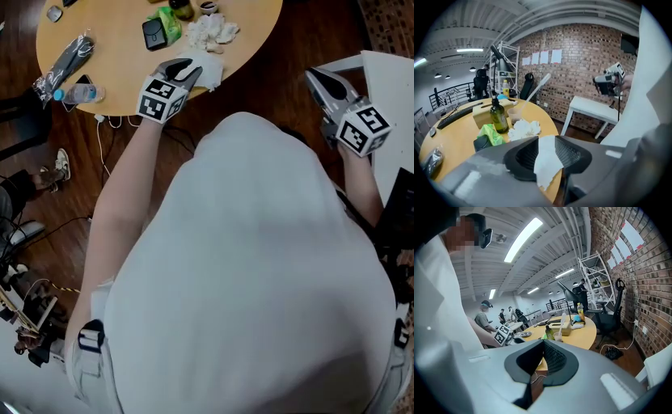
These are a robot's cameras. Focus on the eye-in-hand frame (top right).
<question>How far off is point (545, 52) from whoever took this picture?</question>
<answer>1116 millimeters</answer>
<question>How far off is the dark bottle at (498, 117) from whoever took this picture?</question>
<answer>201 millimeters</answer>
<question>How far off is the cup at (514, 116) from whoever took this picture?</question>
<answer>266 millimeters</answer>
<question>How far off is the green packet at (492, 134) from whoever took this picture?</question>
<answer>170 millimeters</answer>
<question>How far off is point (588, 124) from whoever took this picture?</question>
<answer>1081 millimeters</answer>
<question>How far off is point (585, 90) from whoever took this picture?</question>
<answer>982 millimeters</answer>
